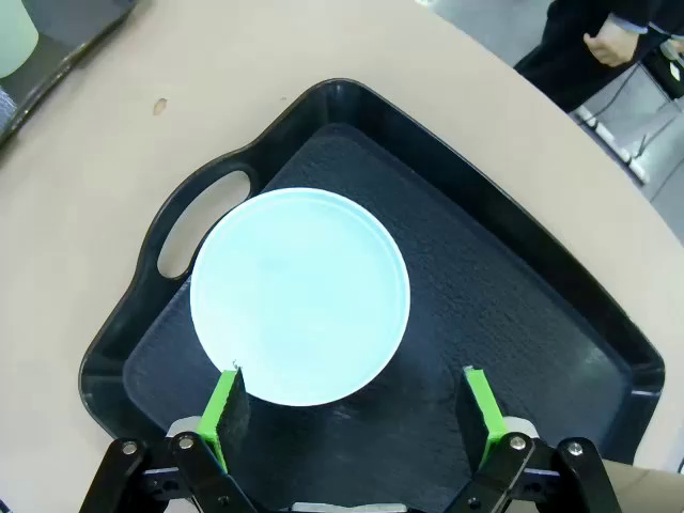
Of the pale blue bowl at (x=300, y=293) and the point at (x=641, y=213), the one nearer the lens is the pale blue bowl at (x=300, y=293).
The camera is separated from the point at (x=260, y=273) by 19.1 cm.
Along the camera's viewing axis, the point at (x=424, y=151) is 26.3 cm out.
The depth of the point at (x=60, y=440) is 20.7 cm.
The point at (x=56, y=182) is at a depth of 23.7 cm.
